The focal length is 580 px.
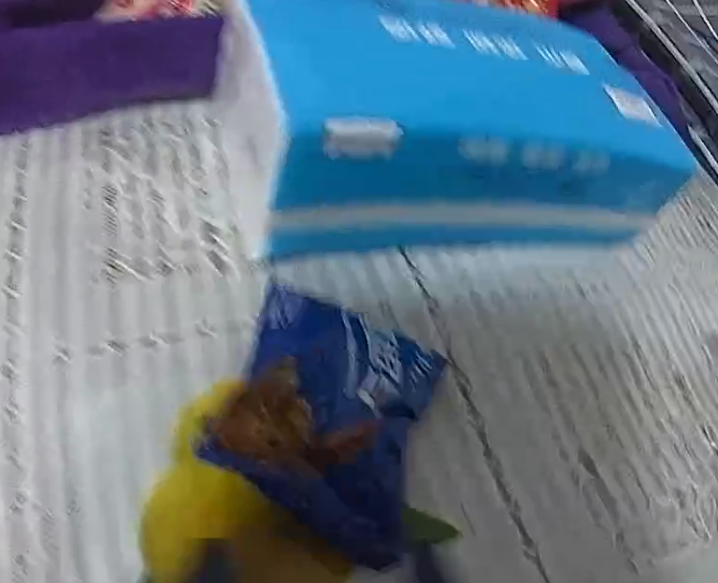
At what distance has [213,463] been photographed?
0.402 feet

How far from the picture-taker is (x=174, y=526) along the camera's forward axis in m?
0.12

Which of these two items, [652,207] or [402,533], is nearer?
[402,533]

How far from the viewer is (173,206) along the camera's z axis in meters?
0.18

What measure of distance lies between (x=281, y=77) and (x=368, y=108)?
23 millimetres

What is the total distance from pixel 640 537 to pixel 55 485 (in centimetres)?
16.4

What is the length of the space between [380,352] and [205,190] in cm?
8.4

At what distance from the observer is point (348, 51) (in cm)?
14.8

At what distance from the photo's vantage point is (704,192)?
0.944 feet

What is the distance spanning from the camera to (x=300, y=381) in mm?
134

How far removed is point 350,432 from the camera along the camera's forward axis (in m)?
0.13

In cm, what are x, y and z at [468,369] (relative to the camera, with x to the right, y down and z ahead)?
(3.3, 2.2, 16.7)

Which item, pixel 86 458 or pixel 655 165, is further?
pixel 655 165

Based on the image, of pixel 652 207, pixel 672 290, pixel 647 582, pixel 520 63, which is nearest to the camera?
pixel 647 582

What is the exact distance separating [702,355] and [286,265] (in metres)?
0.17

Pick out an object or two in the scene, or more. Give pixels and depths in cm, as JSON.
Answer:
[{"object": "blue snack packet", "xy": [327, 416], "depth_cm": 12.9}]

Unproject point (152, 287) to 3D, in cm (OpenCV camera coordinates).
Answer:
(-5.9, -0.3, 15.8)

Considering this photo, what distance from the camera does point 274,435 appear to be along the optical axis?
0.12 meters
